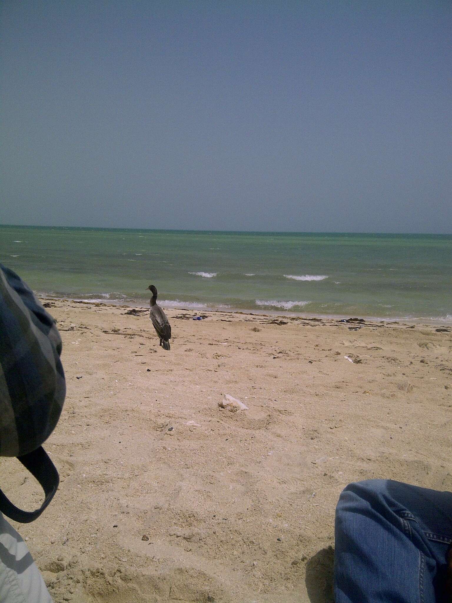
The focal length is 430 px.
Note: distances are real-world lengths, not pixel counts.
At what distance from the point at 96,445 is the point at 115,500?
610 mm

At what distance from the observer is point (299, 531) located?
84.4 inches

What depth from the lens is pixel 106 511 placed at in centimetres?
220

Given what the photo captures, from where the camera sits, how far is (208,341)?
22.4ft

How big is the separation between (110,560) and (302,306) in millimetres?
10274

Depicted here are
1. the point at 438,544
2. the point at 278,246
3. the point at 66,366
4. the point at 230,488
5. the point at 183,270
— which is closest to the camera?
the point at 438,544

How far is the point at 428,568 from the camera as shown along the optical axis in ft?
5.25

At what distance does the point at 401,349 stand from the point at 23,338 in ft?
21.4

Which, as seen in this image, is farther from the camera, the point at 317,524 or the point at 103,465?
the point at 103,465

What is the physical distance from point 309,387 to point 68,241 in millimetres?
46600

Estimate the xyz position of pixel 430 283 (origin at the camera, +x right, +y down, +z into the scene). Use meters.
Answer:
(7.96, -0.71, 16.78)

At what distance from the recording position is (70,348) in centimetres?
513

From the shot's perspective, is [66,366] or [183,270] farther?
[183,270]

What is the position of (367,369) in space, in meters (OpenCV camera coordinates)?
(1.71, 0.82, 5.22)

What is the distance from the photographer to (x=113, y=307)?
10383 mm

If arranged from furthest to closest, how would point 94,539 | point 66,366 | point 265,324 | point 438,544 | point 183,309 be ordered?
1. point 183,309
2. point 265,324
3. point 66,366
4. point 94,539
5. point 438,544

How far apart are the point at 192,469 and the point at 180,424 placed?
1.98ft

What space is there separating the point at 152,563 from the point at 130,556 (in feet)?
0.36

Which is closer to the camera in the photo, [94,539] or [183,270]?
[94,539]

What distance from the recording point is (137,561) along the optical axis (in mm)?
1911

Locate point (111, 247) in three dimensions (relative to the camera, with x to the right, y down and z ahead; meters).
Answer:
(-9.88, -4.62, 37.16)

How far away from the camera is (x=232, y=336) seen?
7.25 meters

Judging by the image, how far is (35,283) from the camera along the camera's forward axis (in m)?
14.6
